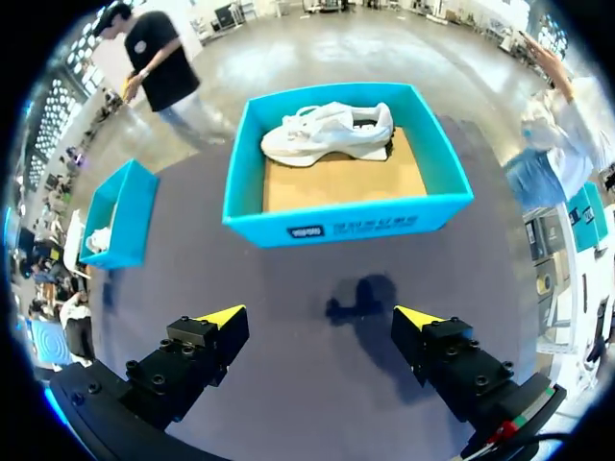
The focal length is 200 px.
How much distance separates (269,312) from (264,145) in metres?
0.34

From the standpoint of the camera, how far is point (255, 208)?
1.234 ft

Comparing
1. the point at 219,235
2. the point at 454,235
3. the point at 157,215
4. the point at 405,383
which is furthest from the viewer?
the point at 157,215

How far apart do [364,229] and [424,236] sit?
0.465 feet

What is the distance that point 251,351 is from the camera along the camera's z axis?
13.15 inches

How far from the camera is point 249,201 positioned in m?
0.35

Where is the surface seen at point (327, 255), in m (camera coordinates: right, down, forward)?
(0.012, 0.037, 0.376)

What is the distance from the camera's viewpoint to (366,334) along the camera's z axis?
0.33 m

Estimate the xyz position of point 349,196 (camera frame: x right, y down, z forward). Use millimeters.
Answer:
(57, -81, 401)

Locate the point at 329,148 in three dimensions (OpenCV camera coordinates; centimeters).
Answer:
(1.7, -18.2, 39.0)

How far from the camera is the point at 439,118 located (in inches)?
18.04

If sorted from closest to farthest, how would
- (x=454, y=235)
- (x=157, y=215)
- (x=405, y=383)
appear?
(x=405, y=383) → (x=454, y=235) → (x=157, y=215)

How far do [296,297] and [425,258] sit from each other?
256 millimetres

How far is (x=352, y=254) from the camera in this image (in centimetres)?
37.2

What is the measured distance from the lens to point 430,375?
0.06 metres

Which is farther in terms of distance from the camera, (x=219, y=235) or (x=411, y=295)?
(x=219, y=235)

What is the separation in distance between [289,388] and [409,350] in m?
0.34

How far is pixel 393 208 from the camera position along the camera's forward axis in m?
0.26

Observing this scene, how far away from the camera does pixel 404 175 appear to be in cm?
40.3

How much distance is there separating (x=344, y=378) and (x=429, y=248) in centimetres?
29.8

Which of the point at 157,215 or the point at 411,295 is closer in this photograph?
the point at 411,295

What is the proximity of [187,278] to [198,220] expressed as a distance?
14.4cm

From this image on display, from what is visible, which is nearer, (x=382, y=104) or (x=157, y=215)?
(x=382, y=104)
